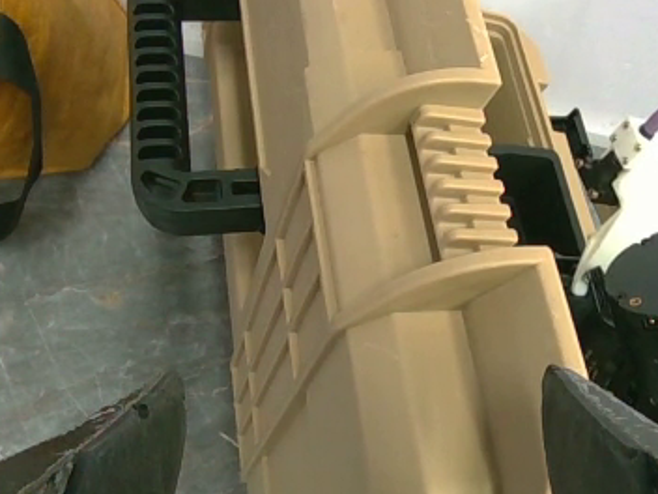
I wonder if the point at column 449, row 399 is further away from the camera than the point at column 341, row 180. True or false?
False.
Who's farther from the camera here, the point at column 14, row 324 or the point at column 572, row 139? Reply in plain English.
Depth comparison of the point at column 14, row 324 and the point at column 572, row 139: the farther is the point at column 572, row 139.
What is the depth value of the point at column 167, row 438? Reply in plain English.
Looking through the camera, the point at column 167, row 438 is about 0.137 m away.
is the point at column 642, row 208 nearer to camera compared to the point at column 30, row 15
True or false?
True.
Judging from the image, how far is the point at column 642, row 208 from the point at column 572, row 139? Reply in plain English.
The distance of the point at column 642, row 208 from the point at column 572, row 139 is about 0.328 m.
